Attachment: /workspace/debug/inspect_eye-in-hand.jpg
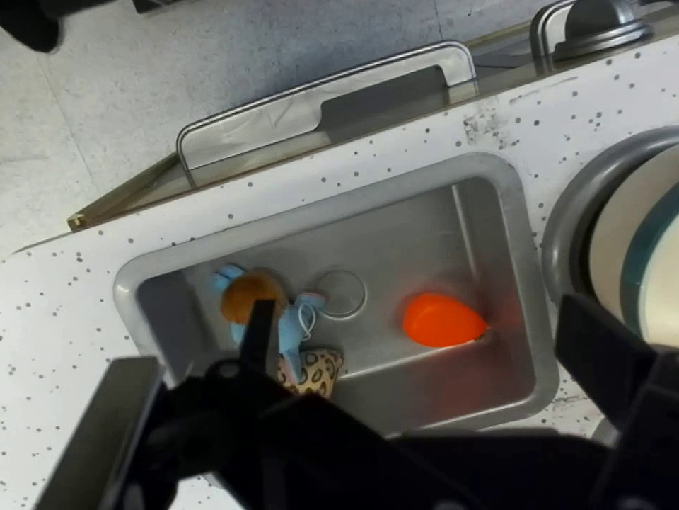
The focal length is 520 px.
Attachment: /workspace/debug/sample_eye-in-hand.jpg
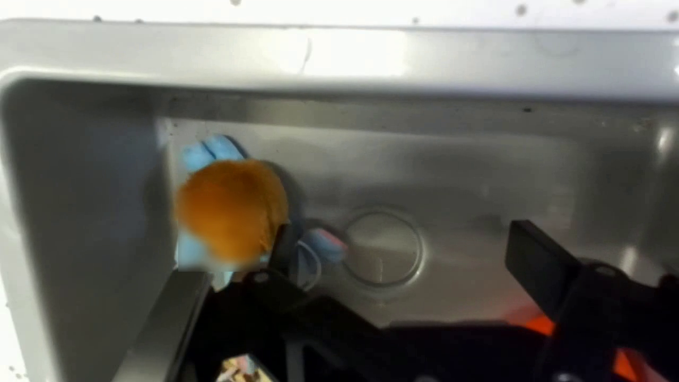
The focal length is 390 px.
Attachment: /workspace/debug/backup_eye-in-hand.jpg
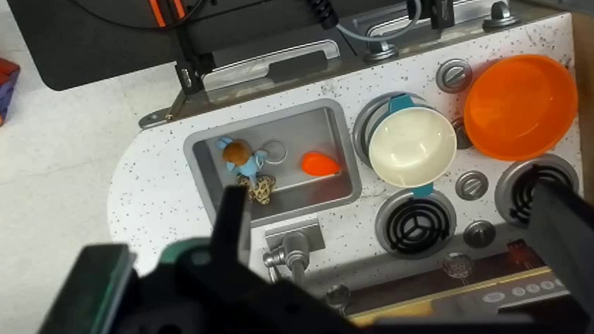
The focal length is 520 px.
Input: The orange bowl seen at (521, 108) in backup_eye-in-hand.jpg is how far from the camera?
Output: Approximately 758 millimeters
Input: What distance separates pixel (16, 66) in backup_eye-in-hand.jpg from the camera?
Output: Approximately 1378 millimeters
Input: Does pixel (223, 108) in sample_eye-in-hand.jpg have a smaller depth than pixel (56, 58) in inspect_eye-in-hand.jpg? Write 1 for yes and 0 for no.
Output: 1
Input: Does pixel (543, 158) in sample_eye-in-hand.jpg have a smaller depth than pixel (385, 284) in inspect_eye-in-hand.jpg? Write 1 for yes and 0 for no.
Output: 1
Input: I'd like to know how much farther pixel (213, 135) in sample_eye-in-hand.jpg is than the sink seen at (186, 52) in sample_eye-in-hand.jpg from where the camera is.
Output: Approximately 84 millimeters
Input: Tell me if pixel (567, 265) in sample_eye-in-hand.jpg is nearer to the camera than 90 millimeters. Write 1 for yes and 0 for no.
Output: 0
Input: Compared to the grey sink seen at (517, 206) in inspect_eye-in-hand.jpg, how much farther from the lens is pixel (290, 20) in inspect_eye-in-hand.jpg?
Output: Approximately 503 millimeters
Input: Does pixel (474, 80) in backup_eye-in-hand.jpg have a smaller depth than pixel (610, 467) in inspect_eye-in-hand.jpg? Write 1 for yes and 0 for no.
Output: 0
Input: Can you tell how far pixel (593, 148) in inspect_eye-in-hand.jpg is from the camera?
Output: Approximately 291 millimeters
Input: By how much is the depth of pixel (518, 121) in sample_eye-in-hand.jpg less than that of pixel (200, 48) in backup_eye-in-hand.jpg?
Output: 395 millimeters
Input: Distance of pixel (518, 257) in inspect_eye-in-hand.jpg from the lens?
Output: Approximately 303 millimeters
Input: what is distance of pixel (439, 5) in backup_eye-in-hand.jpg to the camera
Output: Approximately 482 millimeters
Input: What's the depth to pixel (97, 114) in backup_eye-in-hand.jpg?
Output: Approximately 1449 millimeters
